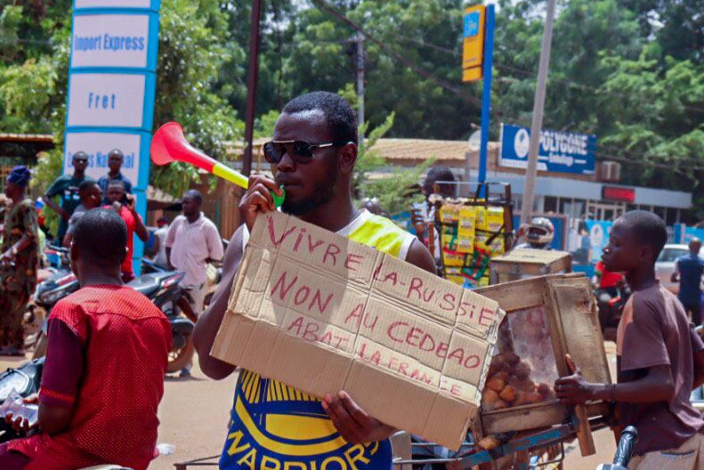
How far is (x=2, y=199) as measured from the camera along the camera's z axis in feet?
45.7

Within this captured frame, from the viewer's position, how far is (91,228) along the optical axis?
167 inches

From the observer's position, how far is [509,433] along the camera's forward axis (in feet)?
15.1

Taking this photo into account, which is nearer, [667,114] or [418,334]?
[418,334]

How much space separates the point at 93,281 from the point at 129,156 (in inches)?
426

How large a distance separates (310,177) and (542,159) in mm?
34013

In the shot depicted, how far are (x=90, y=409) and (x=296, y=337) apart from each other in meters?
1.53

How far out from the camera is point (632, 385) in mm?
4480

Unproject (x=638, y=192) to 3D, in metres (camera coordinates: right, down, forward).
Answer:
(10.17, -1.50, 42.21)

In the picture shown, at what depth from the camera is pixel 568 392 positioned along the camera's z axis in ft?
14.6

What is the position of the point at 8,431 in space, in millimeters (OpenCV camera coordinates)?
(-1272, 728, 4363)

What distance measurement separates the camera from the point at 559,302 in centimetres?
454

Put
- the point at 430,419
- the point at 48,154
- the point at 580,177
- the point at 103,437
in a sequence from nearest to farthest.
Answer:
the point at 430,419
the point at 103,437
the point at 48,154
the point at 580,177

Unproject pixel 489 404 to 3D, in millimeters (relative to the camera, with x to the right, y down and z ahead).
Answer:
(531, 653, 4559)

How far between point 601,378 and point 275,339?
230 centimetres

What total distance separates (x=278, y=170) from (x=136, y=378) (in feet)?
4.70

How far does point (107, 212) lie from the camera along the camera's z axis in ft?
13.9

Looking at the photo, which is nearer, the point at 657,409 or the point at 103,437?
the point at 103,437

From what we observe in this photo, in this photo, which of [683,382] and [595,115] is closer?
[683,382]

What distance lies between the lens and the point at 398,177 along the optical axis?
27564 millimetres

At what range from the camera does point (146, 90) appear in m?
14.9

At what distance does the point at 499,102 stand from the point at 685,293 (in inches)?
1195

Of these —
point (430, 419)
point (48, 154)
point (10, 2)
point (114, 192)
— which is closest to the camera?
point (430, 419)
